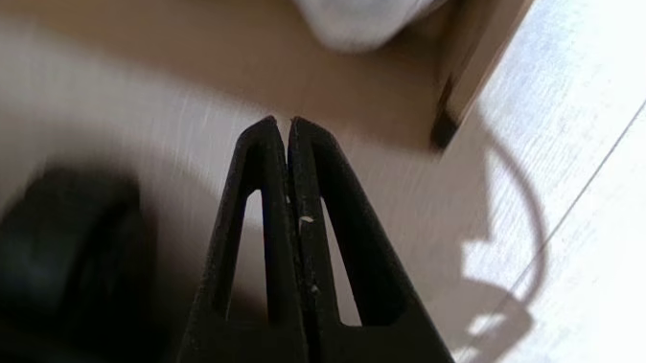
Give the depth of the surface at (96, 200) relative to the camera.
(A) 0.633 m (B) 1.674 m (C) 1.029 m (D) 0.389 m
(D) 0.389 m
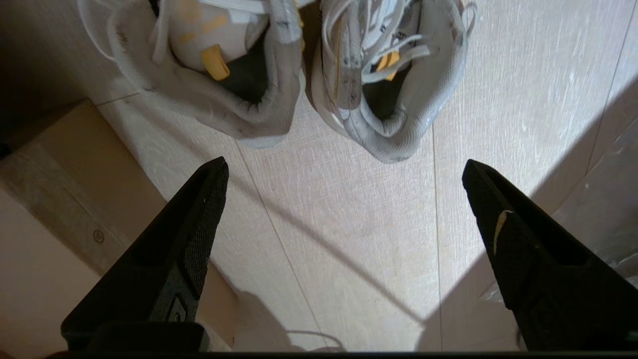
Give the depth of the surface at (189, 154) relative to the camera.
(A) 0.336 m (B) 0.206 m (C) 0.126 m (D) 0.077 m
(A) 0.336 m
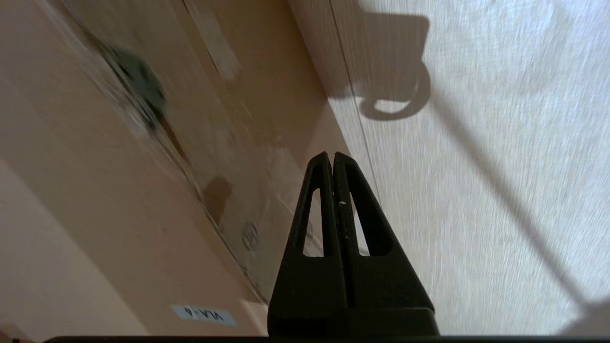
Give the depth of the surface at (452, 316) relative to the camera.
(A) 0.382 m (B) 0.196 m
(A) 0.382 m
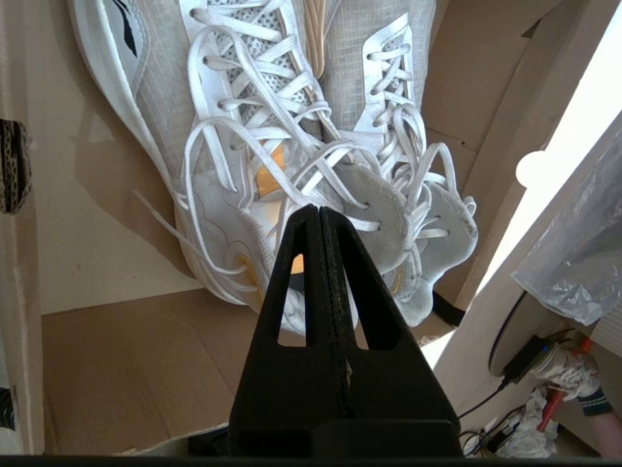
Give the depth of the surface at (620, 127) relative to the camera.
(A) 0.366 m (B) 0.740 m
(B) 0.740 m
